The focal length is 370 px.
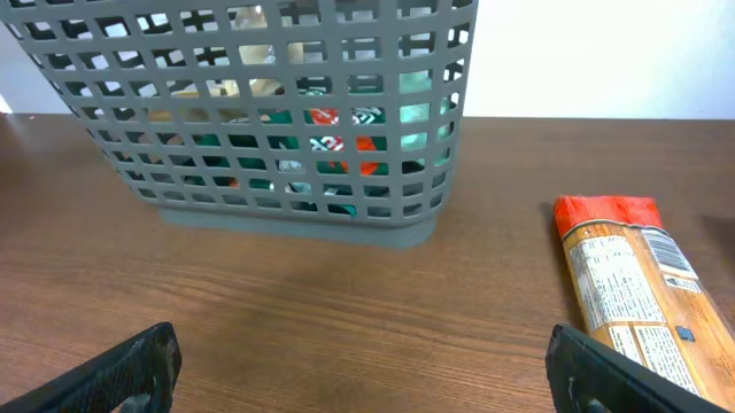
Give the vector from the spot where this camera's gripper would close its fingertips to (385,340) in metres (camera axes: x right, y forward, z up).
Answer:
(0.016, 0.185, -0.067)

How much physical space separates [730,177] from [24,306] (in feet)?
2.39

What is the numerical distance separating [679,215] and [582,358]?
38.2cm

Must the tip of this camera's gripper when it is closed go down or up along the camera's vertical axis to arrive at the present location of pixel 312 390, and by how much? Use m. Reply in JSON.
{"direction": "down", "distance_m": 0.092}

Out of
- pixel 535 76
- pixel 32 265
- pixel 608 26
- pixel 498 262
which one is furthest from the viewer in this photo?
pixel 535 76

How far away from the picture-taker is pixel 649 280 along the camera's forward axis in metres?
0.26

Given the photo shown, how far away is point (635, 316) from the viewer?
0.777ft

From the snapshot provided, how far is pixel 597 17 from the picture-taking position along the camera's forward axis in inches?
18.68

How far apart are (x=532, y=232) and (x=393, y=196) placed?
15.3 cm

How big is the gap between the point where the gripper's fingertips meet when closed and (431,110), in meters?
0.20

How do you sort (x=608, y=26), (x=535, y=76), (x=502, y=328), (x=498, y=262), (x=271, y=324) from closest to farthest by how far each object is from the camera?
(x=502, y=328) < (x=271, y=324) < (x=498, y=262) < (x=608, y=26) < (x=535, y=76)

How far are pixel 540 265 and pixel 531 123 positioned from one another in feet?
0.98

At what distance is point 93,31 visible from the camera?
263mm

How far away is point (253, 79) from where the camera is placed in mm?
269

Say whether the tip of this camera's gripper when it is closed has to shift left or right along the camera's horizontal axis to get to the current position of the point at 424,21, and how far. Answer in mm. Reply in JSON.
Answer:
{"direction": "right", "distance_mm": 36}

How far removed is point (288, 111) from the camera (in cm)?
27.3

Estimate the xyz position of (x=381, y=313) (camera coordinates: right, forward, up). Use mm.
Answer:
(14, 300, -88)

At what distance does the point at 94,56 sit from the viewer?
0.920 feet

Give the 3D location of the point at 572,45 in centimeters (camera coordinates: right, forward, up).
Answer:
(28.2, 50.0, 21.7)

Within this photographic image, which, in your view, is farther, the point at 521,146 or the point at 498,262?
the point at 521,146

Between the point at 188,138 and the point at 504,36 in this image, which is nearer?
the point at 188,138

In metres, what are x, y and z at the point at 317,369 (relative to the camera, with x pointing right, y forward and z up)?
(-0.033, 0.265, -0.118)

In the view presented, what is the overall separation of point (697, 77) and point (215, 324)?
648mm

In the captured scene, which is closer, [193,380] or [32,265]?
[193,380]

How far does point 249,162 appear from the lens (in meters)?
0.33

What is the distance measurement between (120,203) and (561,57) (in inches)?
24.64

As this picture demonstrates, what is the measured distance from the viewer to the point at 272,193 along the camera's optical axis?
1.103 feet
